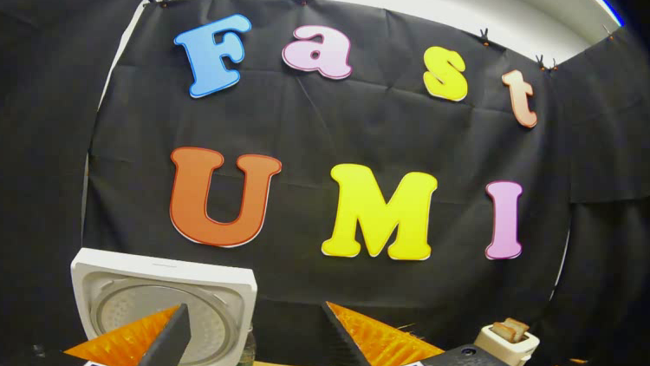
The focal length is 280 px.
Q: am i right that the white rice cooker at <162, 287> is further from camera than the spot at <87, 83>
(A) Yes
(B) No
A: B
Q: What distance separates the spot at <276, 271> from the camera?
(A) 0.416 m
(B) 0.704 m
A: B
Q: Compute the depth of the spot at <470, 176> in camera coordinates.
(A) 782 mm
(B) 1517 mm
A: A
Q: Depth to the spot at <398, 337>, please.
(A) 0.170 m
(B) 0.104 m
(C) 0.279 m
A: B
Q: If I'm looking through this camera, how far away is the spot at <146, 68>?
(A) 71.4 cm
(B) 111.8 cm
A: A
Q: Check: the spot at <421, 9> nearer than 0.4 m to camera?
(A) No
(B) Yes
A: A
